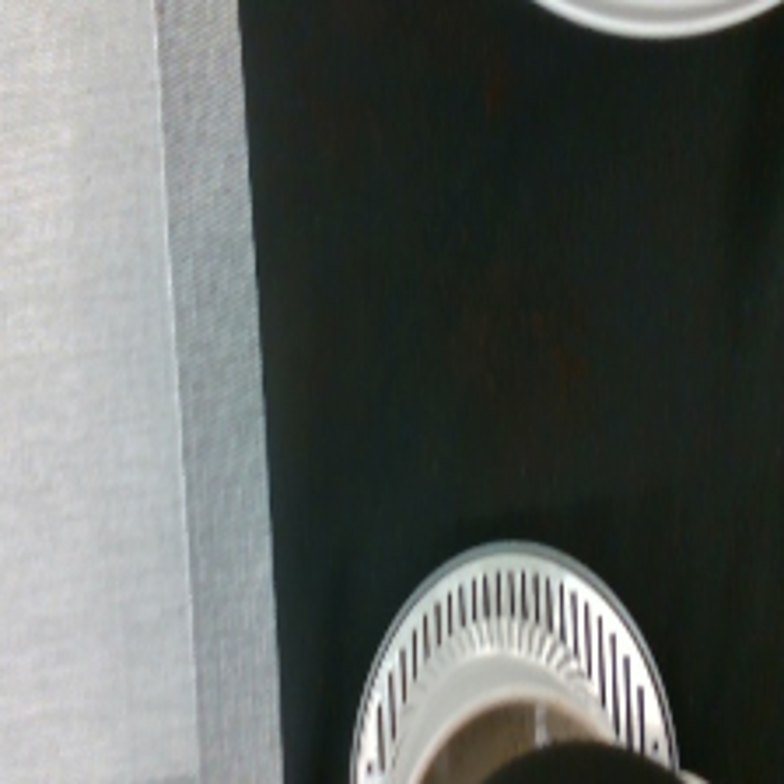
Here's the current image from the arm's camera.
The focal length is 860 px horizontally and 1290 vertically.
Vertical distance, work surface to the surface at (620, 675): 23 mm.
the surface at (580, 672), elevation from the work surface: 32 mm.
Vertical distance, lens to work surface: 423 mm.
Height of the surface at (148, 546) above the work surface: 0 mm.
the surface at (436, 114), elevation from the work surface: 0 mm.
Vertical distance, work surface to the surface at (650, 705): 23 mm.
